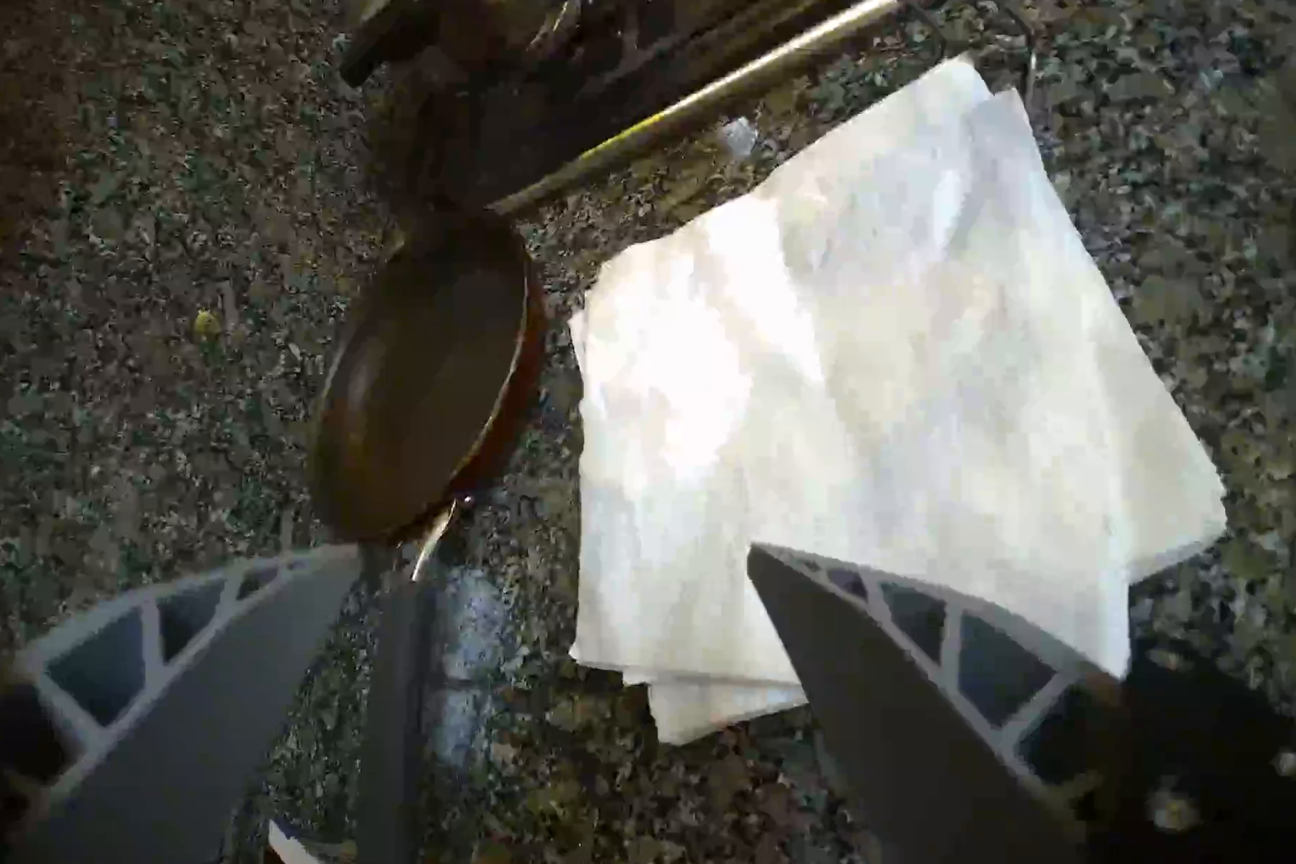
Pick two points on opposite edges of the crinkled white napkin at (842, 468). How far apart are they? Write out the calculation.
Actual size ~ 18.6 cm
Opposite edges: (578, 610), (1125, 318)
Size in the image = sqrt((1125 - 578)**2 + (610 - 318)**2) = 620 px
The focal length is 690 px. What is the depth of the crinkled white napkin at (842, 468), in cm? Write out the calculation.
Depth = focal length * actual size / size in the image = 690 * 18.6 / 620 = 20.7 cm
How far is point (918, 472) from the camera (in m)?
0.177
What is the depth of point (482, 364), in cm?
41.1
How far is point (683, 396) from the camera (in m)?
0.243
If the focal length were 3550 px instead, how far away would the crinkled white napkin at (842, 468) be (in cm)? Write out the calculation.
Depth = focal length * actual size / size in the image = 3550 * 18.6 / 620 = 106.5 cm
